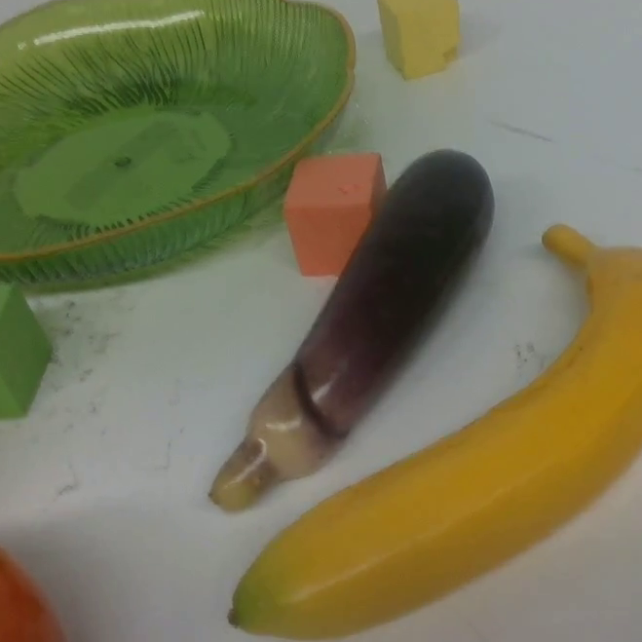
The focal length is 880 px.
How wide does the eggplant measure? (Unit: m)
It measures about 0.034 meters.
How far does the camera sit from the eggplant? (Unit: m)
It's about 0.322 meters away.
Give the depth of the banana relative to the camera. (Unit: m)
Roughly 0.234 meters.
